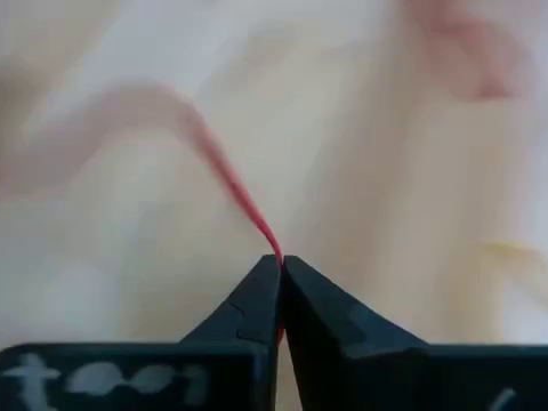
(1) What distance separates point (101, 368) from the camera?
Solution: 34 mm.
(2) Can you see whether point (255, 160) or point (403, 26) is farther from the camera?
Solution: Point (403, 26).
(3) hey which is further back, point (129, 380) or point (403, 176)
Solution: Point (403, 176).
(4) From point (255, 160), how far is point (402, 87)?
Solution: 82 mm.
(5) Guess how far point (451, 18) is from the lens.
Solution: 198 mm.
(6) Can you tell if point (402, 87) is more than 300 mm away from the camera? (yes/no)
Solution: No.
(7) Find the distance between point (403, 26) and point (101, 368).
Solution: 201 mm.
